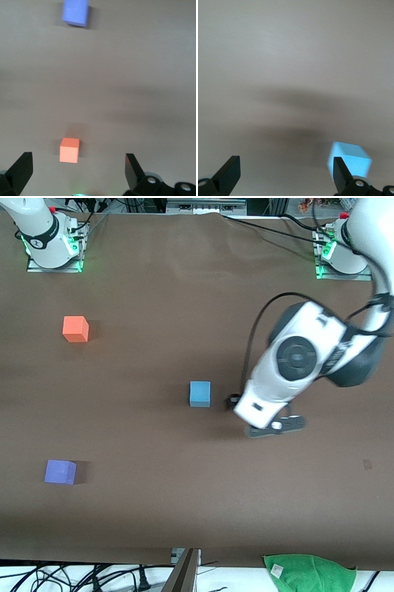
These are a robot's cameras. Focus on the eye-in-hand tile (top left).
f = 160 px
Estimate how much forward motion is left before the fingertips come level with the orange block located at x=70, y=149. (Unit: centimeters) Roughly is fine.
approximately 36 centimetres
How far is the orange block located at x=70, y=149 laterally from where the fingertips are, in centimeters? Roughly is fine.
6 centimetres to the left
